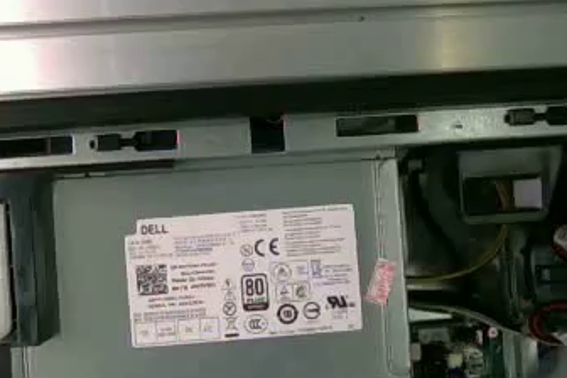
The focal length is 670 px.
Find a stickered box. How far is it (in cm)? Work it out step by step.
Location: (211, 287)
Endpoints: (58, 288), (402, 269)
Size in the image = √((402 - 58)² + (288 - 269)²) = 345 px
Real size ≈ 11.5 cm
Distance from the camera = focal length × real size / size in the image = 670 × 11.5 / 345 = 22.3 cm
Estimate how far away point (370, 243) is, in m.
0.224
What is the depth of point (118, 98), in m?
0.212
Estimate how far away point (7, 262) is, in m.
0.209
